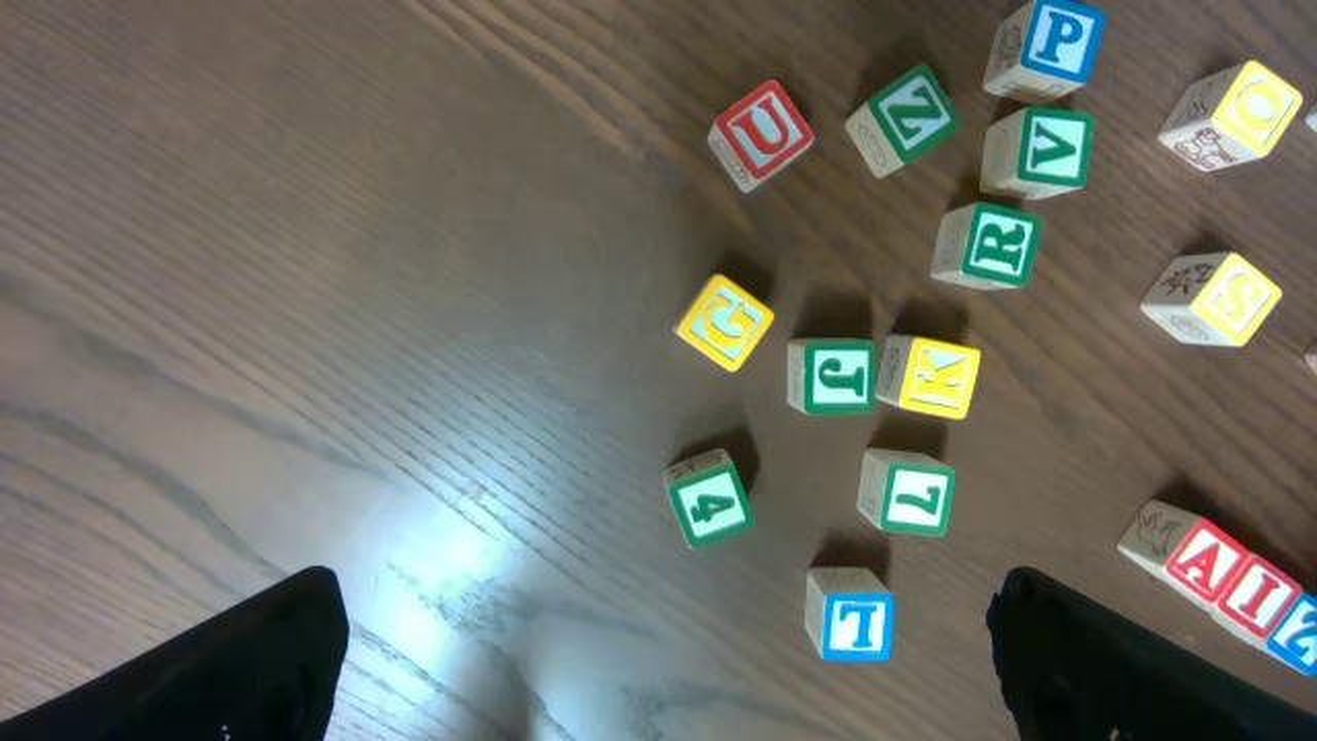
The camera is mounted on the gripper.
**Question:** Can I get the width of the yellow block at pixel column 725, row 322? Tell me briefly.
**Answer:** About 31 millimeters.

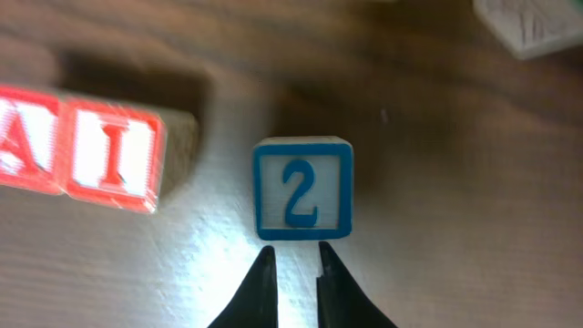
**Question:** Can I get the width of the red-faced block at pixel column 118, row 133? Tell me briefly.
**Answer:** About 28 millimeters.

